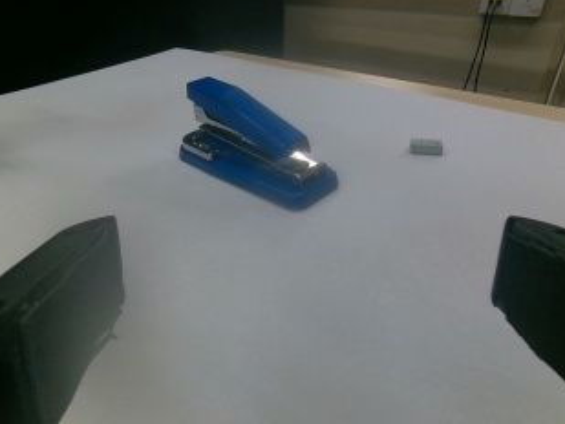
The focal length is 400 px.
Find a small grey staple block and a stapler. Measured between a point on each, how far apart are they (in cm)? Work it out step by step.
Small grey staple block: at (428, 147), depth ≈ 31.3 cm
Stapler: at (245, 147), depth ≈ 29.0 cm
Difference across the image ≈ 14.3 cm
Depth difference = 31.3 - 29.0 = 2.3 cm
Total distance = √(difference across the image² + depth difference²) = √(14.3² + 2.3²) = 14.5 cm
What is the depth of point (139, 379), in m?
0.164
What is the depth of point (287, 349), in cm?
17.2
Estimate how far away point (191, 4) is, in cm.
103.0
